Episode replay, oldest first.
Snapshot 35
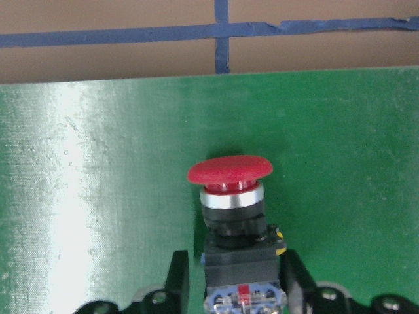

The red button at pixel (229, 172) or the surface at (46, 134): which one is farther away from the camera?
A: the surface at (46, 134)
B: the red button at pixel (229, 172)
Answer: A
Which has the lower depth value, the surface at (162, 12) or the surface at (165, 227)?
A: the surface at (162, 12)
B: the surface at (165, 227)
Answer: B
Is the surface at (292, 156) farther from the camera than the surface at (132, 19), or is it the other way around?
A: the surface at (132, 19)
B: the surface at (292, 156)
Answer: A
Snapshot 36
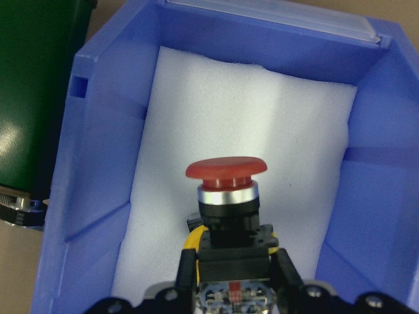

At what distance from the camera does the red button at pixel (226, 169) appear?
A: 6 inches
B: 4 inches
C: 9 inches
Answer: A
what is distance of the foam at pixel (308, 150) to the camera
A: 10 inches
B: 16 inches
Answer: A
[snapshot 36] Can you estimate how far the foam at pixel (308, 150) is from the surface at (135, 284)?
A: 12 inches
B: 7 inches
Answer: B
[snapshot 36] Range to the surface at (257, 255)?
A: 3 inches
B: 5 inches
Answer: B
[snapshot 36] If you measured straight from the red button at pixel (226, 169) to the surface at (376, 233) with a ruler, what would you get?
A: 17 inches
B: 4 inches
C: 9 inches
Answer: B
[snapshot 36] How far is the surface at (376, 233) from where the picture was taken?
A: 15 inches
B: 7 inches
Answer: B
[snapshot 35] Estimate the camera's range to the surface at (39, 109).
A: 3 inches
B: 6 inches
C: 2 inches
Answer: B
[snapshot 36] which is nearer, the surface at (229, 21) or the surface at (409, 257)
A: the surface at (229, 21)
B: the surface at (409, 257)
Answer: B
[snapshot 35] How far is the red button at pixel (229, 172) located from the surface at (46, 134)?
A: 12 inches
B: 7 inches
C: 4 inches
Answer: C
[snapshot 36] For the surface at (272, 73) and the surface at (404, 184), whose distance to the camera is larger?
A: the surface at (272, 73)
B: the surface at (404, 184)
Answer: A
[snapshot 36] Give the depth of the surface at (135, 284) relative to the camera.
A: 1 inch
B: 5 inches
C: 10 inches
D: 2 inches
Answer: C
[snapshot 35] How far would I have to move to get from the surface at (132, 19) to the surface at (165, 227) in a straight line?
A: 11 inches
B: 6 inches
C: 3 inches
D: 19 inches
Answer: B
